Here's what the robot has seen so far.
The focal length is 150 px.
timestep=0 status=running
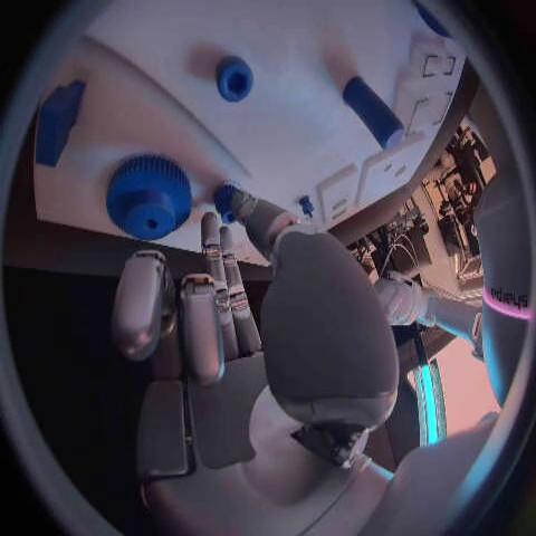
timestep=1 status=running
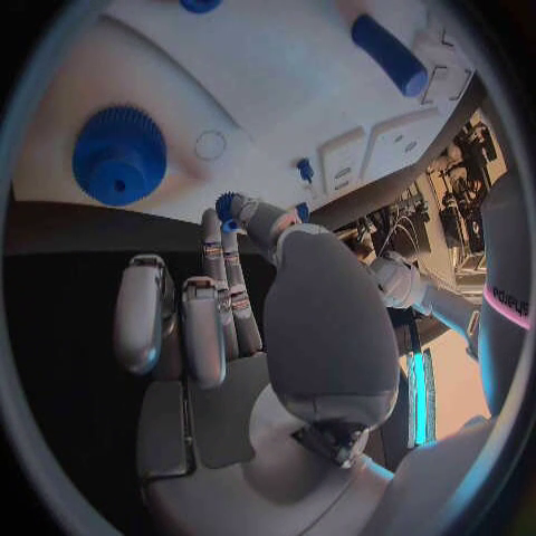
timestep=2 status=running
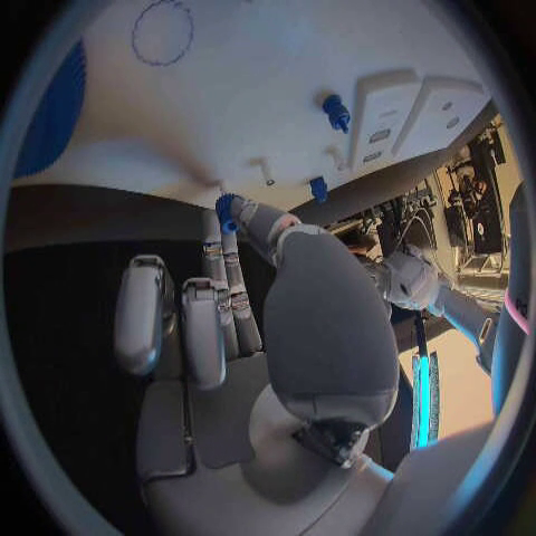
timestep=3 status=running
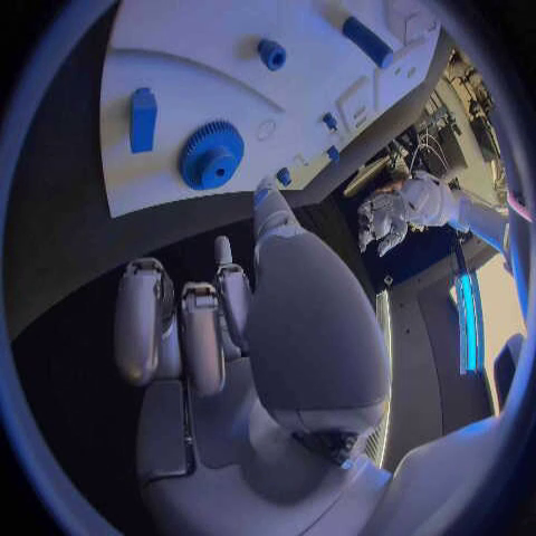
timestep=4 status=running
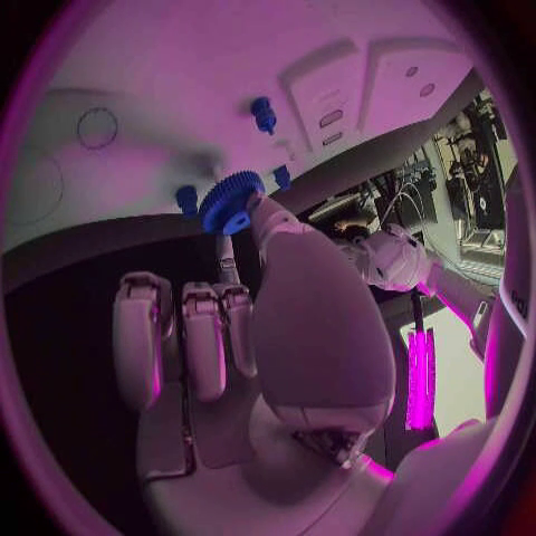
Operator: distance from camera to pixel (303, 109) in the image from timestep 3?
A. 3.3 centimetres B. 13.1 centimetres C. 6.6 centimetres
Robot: B. 13.1 centimetres
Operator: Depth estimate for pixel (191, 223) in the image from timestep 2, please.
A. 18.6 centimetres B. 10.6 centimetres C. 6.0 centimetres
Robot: A. 18.6 centimetres
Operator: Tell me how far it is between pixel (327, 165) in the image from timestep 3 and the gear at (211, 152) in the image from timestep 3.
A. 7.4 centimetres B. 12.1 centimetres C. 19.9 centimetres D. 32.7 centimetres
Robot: D. 32.7 centimetres
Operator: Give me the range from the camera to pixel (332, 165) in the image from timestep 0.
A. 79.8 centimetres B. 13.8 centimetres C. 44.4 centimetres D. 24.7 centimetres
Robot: B. 13.8 centimetres
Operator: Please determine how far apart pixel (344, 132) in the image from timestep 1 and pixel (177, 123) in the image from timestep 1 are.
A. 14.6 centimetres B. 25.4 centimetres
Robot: A. 14.6 centimetres
